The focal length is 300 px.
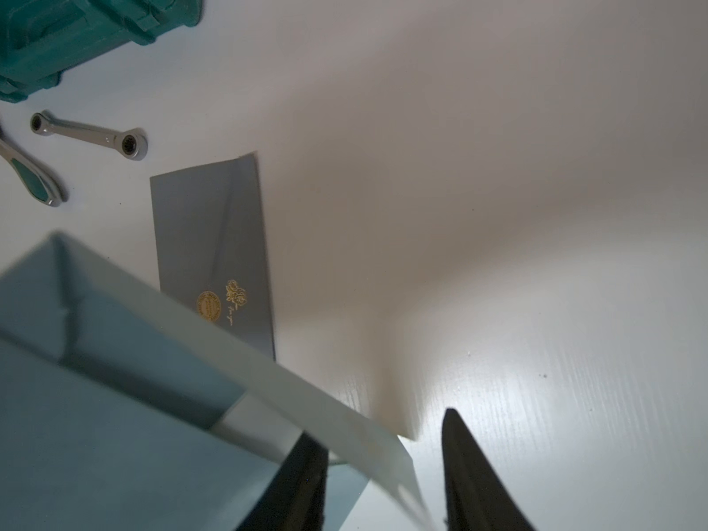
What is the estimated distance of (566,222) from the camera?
178 millimetres

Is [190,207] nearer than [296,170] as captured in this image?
No

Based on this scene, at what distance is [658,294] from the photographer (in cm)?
16.3

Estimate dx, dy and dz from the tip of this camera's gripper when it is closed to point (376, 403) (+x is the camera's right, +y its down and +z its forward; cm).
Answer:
(0.8, 4.6, 12.5)

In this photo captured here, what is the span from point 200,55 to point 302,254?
18.5 centimetres

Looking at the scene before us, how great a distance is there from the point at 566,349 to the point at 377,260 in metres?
0.135

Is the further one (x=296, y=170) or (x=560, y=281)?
(x=296, y=170)

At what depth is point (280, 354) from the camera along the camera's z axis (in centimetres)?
24.6

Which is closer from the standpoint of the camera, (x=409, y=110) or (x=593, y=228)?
(x=593, y=228)

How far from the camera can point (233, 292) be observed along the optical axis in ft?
0.849

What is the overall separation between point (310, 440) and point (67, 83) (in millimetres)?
412

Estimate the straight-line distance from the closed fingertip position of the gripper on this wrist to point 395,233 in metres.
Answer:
0.139

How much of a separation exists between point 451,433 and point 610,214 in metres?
0.174

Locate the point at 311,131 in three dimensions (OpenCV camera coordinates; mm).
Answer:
(-32, -97, 233)

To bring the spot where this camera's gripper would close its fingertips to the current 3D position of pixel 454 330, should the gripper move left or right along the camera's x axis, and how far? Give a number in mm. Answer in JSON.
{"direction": "right", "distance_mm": 60}

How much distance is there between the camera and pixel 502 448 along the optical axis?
193 millimetres

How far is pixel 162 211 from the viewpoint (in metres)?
0.281

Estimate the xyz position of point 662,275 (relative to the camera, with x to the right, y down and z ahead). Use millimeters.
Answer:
(186, 6, 162)

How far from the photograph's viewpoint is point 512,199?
188 mm

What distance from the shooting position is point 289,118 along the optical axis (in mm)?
239

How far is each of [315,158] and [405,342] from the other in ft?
0.480

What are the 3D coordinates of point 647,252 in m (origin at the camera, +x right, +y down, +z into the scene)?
(0.178, -0.007, 0.164)

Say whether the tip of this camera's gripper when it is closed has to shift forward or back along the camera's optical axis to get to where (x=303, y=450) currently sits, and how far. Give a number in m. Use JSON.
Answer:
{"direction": "back", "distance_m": 0.019}

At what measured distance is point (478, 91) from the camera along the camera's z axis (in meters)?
0.193

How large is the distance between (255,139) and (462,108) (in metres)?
0.162
